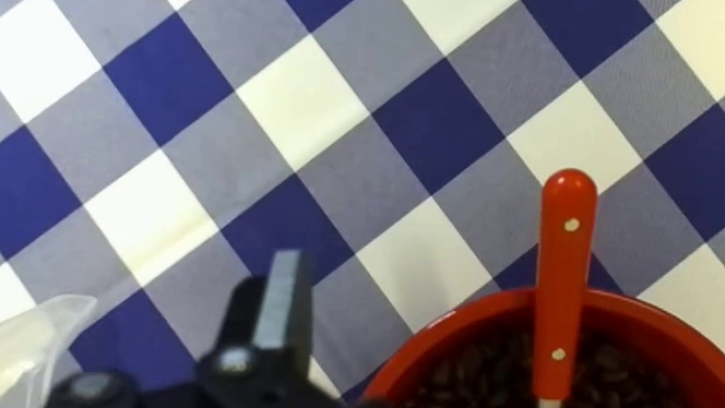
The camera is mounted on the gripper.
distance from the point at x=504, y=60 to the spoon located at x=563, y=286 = 4.5 in.
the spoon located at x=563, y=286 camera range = 10.7 in.
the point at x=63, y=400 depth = 4.1 in.
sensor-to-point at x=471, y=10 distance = 13.5 in.
